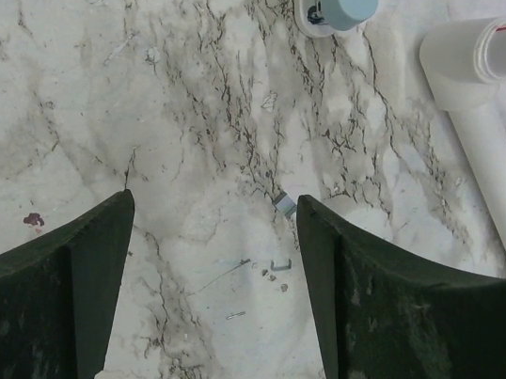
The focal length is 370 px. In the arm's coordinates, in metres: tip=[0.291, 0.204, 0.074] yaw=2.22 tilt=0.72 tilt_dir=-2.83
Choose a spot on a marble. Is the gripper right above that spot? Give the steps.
Marble: pixel (137, 59)
Where the gripper would land: (187, 170)
Error right in the picture ≈ -0.023 m
Error up in the picture ≈ 0.060 m
Picture right, in the arm's axes = (cos(yaw), sin(yaw)) = (cos(2.22), sin(2.22)) = (-0.605, 0.797)
Picture up, in the arm's axes = (-sin(yaw), cos(yaw)) = (-0.797, -0.605)
Move = error right · picture right + error up · picture up = -0.023 · (-0.605, 0.797) + 0.060 · (-0.797, -0.605) = (-0.034, -0.055) m
New position = tip + move = (0.291, 0.204) + (-0.034, -0.055) = (0.257, 0.149) m
Distance to move = √((-0.034)² + (-0.055)²) = 0.065 m
Lined up (within 0.02 m)? 0.065 ≥ 0.02, so no
